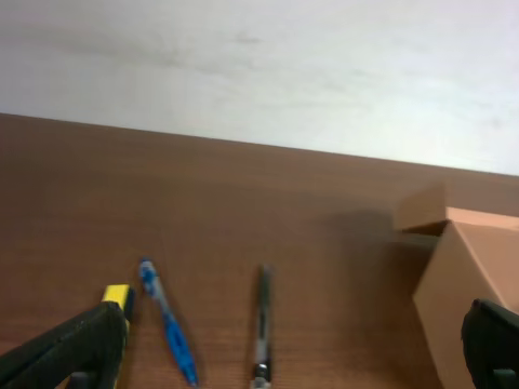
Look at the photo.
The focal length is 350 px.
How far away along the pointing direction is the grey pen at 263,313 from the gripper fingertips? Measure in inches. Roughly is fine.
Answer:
about 6 in
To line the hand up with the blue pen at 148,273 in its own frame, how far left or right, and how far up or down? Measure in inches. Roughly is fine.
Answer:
left: 5 in, then down: 5 in
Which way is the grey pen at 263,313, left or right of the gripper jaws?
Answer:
left
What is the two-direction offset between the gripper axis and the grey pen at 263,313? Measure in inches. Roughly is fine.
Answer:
left: 1 in, then down: 6 in
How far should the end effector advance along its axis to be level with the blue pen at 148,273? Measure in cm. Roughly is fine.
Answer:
about 19 cm
